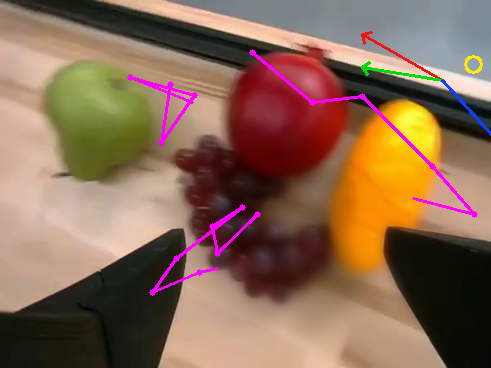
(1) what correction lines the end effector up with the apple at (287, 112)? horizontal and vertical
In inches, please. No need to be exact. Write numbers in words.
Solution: Right zero inches, then up one inch
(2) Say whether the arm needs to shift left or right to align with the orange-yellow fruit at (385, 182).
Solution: Right
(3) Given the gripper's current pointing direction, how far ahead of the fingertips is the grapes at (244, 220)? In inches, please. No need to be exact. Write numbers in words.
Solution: Four inches
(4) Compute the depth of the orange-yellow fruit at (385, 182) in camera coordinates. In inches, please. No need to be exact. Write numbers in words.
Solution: Seven inches
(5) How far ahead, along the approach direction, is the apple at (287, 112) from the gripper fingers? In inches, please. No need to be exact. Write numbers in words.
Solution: Four inches
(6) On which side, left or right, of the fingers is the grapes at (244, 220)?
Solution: Left
